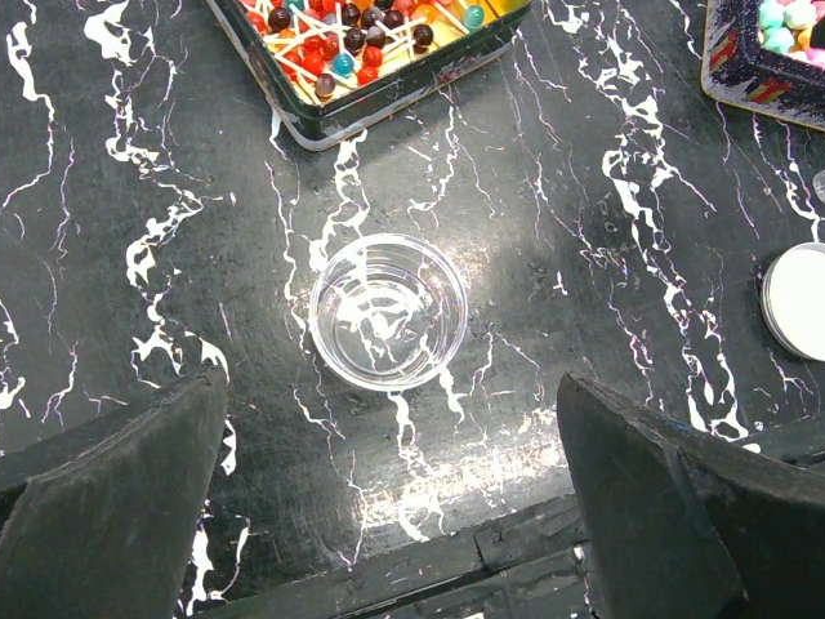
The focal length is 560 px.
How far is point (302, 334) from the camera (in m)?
0.341
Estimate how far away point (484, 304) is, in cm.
36.1
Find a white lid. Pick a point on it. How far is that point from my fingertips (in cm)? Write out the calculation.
Where the fingertips would meet: at (389, 381), depth: about 14.9 cm
White lid: at (816, 289), depth: about 39.6 cm
Forward = object depth - fingertip depth = 39.6 - 14.9 = 24.7 cm
Right of the fingertips: about 30.4 cm
Down from the fingertips: about -3.6 cm
Distance = sqrt(forward^2 + right^2 + down^2) = sqrt(24.7^2 + 30.4^2 + (-3.6)^2) = 39.3 cm
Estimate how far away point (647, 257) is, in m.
0.385
